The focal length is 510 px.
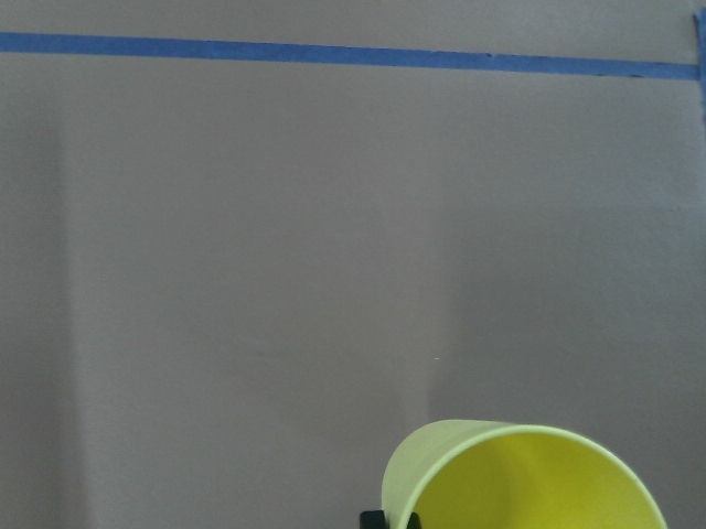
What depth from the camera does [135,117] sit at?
9.63 inches

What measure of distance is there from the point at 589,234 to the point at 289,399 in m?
0.179

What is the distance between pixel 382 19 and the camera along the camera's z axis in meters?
0.269

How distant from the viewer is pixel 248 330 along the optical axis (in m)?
0.243

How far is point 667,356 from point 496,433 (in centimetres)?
14.9

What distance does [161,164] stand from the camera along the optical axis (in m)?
0.244

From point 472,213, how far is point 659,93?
13.5cm

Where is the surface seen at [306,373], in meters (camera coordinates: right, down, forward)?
(-0.023, 0.050, 0.244)

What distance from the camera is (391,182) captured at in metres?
0.261

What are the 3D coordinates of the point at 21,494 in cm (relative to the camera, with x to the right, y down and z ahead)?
(-14.4, 9.8, 22.1)

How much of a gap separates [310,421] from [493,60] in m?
0.211

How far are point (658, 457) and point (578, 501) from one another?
0.351 ft

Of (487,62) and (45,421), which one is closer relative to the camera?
(45,421)

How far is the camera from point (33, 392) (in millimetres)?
226

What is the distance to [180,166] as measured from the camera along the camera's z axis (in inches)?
9.67

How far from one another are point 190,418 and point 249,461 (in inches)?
1.33

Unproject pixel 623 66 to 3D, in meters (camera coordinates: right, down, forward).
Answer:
(0.152, -0.113, 0.288)

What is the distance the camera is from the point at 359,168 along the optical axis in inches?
10.20

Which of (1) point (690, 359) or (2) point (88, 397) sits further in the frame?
(1) point (690, 359)

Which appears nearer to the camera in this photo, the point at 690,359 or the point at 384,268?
the point at 384,268

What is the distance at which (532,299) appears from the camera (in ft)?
0.873
